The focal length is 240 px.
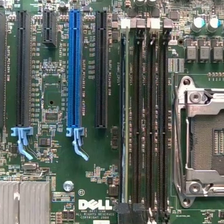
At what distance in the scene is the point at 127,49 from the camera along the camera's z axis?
0.169m

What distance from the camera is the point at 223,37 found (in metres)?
0.193

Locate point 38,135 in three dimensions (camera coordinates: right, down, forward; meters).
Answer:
(-0.059, 0.019, 0.194)

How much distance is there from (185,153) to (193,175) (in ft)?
0.058

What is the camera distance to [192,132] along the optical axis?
0.187m

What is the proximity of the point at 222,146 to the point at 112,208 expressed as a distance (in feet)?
0.328

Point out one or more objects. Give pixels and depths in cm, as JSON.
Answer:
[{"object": "ram", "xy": [124, 115], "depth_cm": 18.8}]

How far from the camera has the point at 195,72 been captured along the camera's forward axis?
0.193m

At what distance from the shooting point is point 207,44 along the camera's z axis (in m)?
0.193

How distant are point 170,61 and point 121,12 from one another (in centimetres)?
5.7

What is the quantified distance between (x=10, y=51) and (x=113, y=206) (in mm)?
149

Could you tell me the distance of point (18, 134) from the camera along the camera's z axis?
0.597 ft

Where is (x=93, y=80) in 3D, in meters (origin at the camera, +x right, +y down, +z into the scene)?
(-0.015, -0.025, 0.195)

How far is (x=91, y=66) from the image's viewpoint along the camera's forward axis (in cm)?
19.5

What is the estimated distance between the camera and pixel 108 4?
7.76 inches
